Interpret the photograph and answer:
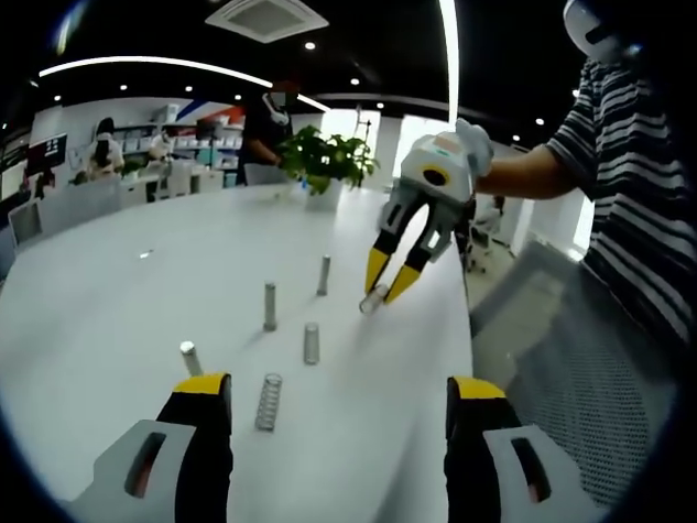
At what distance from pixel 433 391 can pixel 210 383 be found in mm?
202

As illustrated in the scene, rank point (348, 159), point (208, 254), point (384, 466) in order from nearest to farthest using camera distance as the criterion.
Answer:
point (384, 466)
point (208, 254)
point (348, 159)

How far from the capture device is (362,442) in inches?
5.56

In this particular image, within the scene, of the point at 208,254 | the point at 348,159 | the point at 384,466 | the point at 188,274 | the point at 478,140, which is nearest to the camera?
the point at 384,466

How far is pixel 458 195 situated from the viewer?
19.7 cm

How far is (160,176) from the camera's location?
1.85 meters

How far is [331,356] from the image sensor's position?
0.23 m

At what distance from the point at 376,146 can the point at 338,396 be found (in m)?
5.37

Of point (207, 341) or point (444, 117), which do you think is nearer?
point (207, 341)

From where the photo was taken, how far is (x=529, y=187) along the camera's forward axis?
268mm

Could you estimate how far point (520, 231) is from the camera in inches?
150.35

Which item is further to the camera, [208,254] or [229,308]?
[208,254]

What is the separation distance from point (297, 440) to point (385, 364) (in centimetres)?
12.3

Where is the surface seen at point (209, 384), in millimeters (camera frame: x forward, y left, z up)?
(81, 62, -55)

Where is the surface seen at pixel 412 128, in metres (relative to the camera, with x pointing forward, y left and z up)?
(4.418, -1.417, 2.949)

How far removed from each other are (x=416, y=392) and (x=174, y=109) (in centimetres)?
546.3

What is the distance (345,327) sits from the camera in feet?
0.90

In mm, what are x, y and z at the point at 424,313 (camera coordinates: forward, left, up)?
(330, -114, -76)

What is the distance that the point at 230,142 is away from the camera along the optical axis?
12.546 ft

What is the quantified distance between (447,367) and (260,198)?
3.175 ft

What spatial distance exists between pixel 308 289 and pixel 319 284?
0.073 ft

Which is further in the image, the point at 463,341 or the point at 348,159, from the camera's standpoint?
the point at 348,159

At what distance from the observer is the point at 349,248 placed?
0.53 meters
